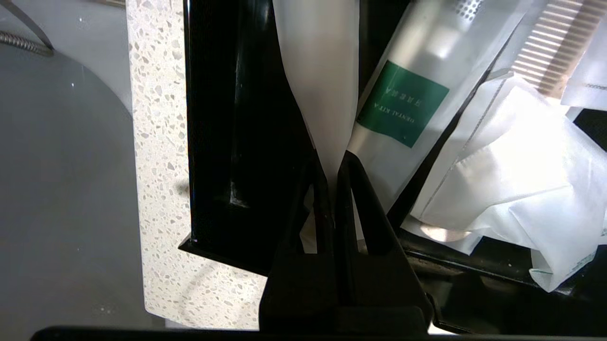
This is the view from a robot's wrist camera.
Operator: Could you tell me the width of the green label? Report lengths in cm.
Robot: 2.7
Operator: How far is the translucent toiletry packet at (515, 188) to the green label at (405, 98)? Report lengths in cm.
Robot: 5.4
